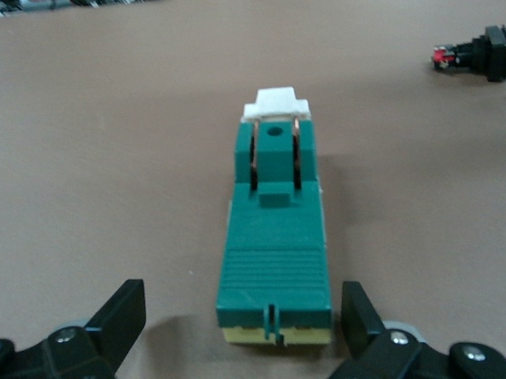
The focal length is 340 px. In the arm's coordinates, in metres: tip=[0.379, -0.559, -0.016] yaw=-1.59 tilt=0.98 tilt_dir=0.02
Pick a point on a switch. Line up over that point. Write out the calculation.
Switch: at (276, 247)
Spot straight below the gripper: (243, 300)
Offset right in the picture ≈ 0.018 m
Offset up in the picture ≈ 0.003 m
Picture right, in the arm's axes = (cos(yaw), sin(yaw)) = (cos(-1.59), sin(-1.59)) = (-0.019, -1.000)
Picture up, in the arm's axes = (-sin(yaw), cos(yaw)) = (1.000, -0.019)
Move = offset right * picture right + offset up * picture up = 0.018 * (-0.019, -1.000) + 0.003 * (1.000, -0.019) = (0.003, -0.018) m
Target = tip + move = (0.379, -0.559) + (0.003, -0.018) = (0.382, -0.577) m
Length of the move = sqrt(0.003^2 + (-0.018)^2) = 0.018 m
Lined up already (within 0.02 m)? 0.018 < 0.02, so yes
